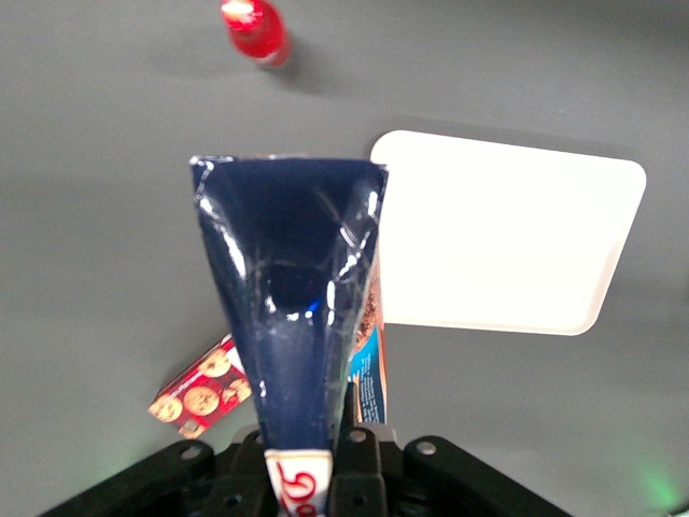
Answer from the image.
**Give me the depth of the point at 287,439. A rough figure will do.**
8 cm

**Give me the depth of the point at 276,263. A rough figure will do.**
8 cm

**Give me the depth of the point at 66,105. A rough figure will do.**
48 cm

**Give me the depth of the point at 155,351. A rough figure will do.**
57 cm

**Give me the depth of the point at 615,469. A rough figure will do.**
67 cm

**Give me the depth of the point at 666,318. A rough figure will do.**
60 cm

